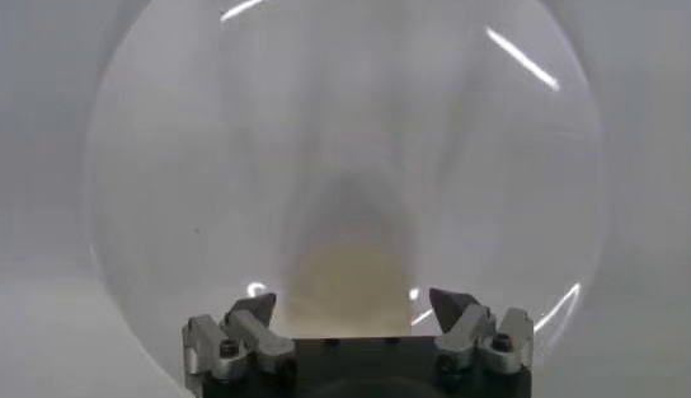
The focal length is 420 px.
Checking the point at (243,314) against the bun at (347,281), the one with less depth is the point at (243,314).
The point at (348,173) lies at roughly 27.5 centimetres from the camera.
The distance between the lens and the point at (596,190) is 27.4 centimetres.
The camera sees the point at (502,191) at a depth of 28.0 centimetres.
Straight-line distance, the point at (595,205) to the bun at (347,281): 17.1 centimetres.
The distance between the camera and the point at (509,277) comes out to 27.9 centimetres.
